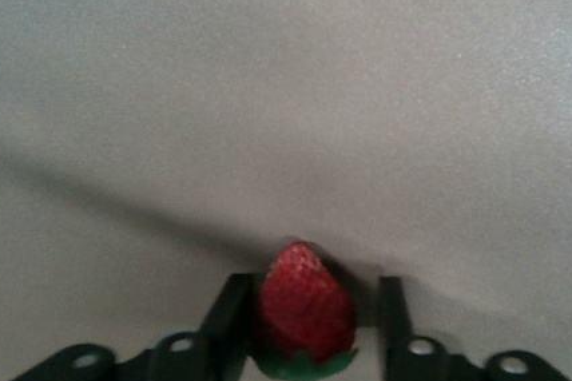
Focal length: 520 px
the strawberry at (306, 310) est. width:
3 cm.
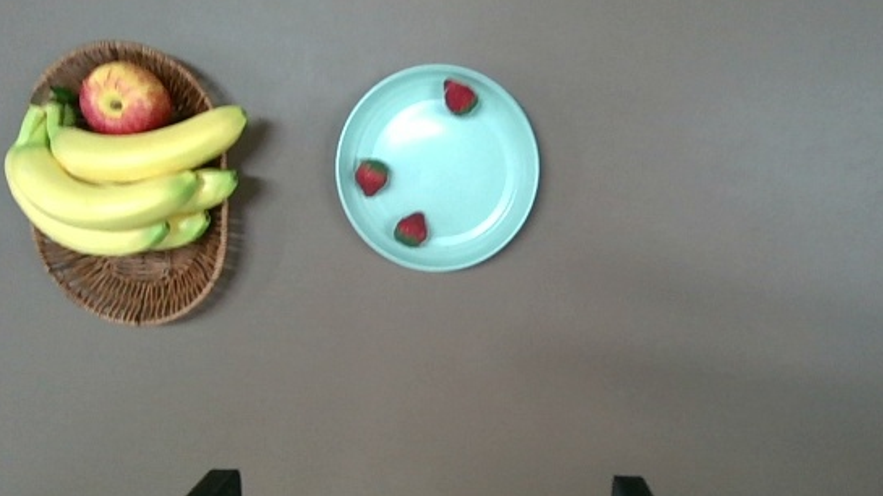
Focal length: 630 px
the pale mint-green plate at (467, 169) est. width:
20 cm.
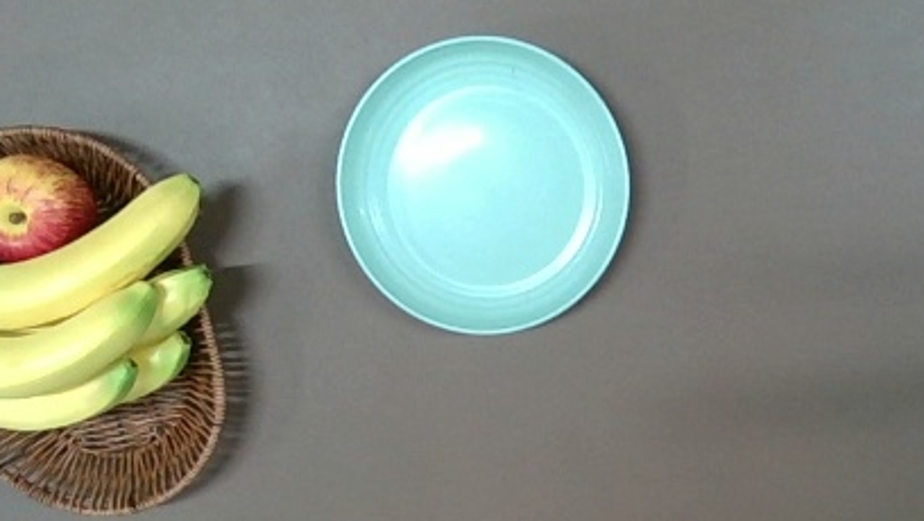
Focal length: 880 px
the plate at (485, 159) est. width:
20 cm.
